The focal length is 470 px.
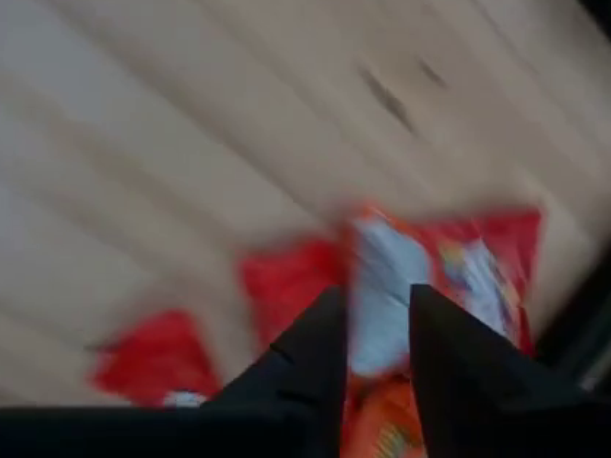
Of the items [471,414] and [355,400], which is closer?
[471,414]

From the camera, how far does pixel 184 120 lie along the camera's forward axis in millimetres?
159

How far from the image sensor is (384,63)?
17.0 cm

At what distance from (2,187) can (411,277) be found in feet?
0.459

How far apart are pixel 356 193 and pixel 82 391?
4.84 inches

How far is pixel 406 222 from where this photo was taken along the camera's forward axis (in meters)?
0.187

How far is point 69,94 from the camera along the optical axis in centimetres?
14.9

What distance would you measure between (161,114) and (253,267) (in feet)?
0.203

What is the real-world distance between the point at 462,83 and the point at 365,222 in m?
0.065

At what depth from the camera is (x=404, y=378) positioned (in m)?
0.190

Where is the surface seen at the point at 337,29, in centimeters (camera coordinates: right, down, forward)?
(1.1, -6.9, 16.3)

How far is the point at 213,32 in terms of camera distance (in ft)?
0.506

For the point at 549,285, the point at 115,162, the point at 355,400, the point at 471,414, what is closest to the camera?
the point at 471,414

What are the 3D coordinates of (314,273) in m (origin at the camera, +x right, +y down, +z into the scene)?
(0.003, 0.017, 0.178)

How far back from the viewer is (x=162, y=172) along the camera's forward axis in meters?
0.161

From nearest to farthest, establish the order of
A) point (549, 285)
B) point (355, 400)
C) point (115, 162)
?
1. point (115, 162)
2. point (355, 400)
3. point (549, 285)

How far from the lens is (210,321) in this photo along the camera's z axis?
178 mm

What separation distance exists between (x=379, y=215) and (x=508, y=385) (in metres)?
0.125

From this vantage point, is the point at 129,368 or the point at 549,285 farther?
the point at 549,285

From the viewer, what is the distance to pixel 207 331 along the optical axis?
179mm

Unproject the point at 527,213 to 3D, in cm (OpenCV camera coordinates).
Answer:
(9.3, -0.6, 19.6)

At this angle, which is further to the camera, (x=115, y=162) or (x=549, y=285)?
(x=549, y=285)

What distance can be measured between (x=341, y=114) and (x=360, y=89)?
0.037 ft
